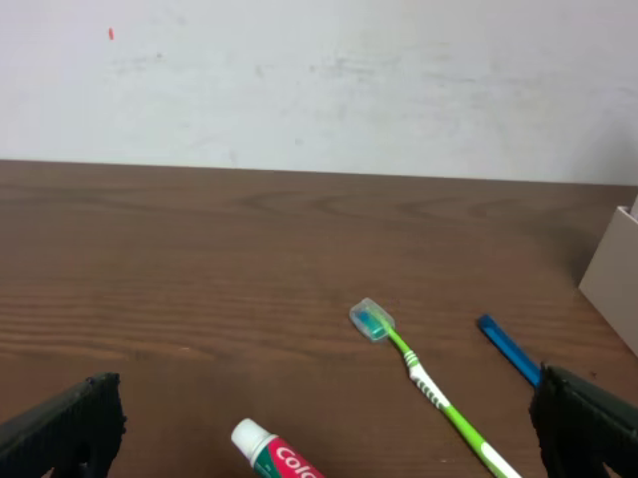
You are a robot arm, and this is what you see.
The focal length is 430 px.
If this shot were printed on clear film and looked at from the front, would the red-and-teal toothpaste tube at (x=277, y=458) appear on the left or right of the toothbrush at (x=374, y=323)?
left

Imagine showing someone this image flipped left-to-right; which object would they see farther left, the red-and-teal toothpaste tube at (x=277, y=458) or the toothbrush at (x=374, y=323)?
the toothbrush

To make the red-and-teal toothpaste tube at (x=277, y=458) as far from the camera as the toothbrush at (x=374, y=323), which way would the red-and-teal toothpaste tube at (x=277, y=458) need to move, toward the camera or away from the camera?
away from the camera

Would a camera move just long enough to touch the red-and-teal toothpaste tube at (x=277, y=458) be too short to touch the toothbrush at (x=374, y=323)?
yes

